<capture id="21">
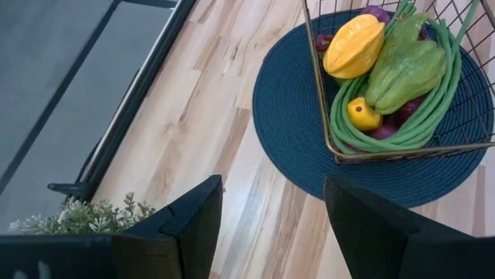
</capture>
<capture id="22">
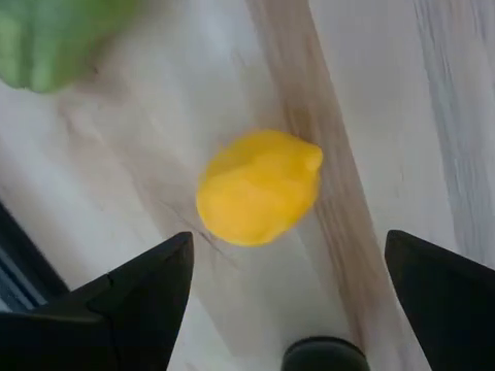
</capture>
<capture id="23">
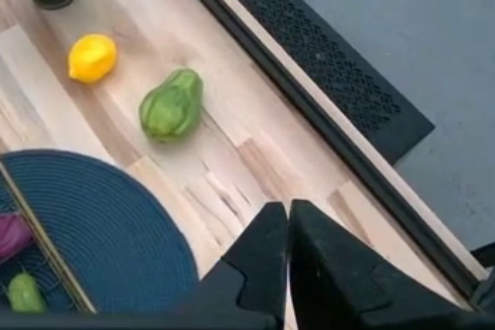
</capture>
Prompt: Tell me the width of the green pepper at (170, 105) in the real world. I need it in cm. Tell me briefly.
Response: About 6.6 centimetres across.

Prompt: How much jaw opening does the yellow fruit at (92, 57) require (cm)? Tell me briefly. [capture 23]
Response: Looks like 6.2 centimetres.

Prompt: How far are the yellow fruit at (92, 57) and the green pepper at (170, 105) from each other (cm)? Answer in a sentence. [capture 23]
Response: That's roughly 12.8 centimetres.

